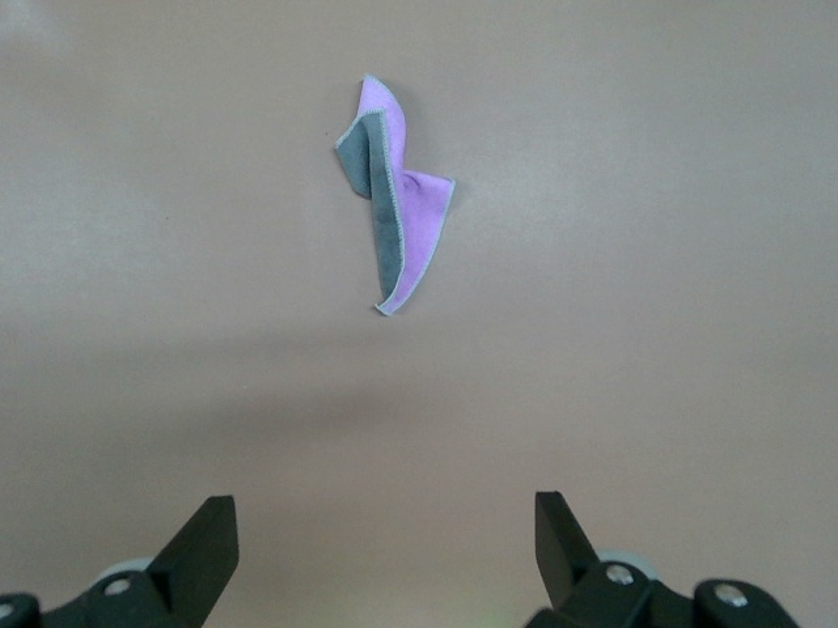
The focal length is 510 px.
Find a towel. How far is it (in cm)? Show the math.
Position in the image: (393, 223)
Opposite edges: (372, 76), (423, 276)
Apparent span = √((423 − 372)² + (276 − 76)²) = 206 px
Actual span ≈ 24.2 cm
Distance = focal length × actual span / apparent span = 510 × 24.2 / 206 = 59.9 cm
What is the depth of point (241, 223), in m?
0.623
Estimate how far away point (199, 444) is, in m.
0.658
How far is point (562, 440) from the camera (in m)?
0.659
